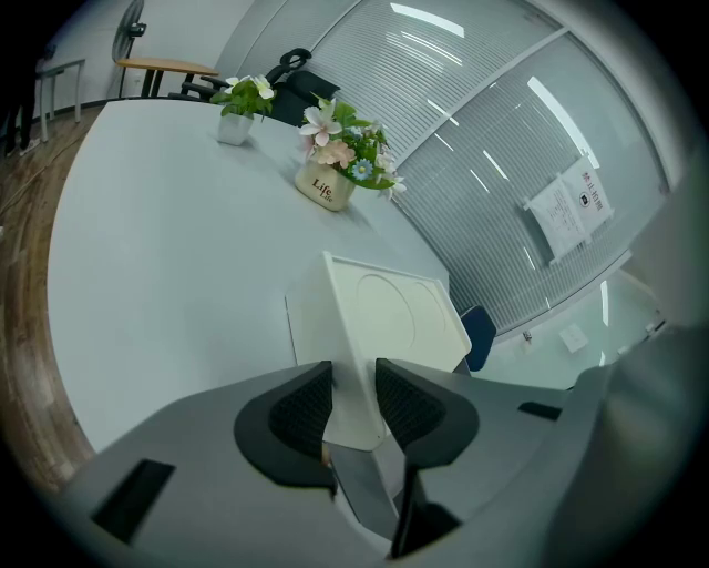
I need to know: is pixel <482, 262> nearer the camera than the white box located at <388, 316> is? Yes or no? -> no
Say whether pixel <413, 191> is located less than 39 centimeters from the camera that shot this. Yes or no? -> no
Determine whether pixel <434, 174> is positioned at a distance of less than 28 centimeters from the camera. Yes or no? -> no
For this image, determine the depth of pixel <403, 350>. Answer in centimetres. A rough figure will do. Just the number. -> 13
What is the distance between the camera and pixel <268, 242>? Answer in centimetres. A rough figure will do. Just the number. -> 19
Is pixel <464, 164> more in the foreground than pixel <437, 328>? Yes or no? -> no
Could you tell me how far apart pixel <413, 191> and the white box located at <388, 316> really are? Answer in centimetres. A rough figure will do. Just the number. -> 82
